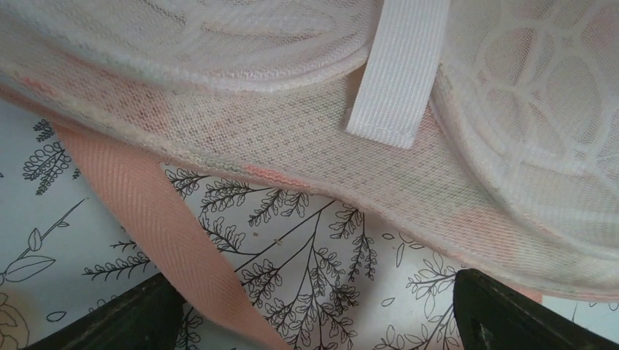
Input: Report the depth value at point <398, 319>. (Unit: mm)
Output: 117mm
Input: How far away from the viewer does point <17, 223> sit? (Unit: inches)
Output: 3.6in
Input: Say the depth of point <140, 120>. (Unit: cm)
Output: 8.8cm
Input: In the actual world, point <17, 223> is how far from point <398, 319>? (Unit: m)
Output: 0.126m
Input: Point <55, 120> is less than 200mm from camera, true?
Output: yes
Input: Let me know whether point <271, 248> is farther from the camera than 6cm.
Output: yes
